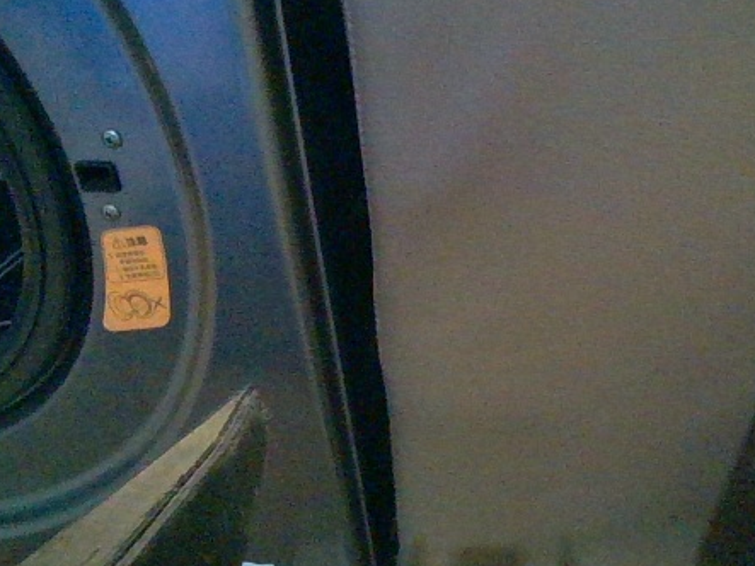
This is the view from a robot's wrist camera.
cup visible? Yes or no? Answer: no
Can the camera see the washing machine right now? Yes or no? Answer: yes
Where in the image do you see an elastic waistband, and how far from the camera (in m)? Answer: I don't see an elastic waistband.
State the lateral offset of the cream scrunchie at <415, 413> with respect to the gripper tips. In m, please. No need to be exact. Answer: This photo doesn't show any cream scrunchie.
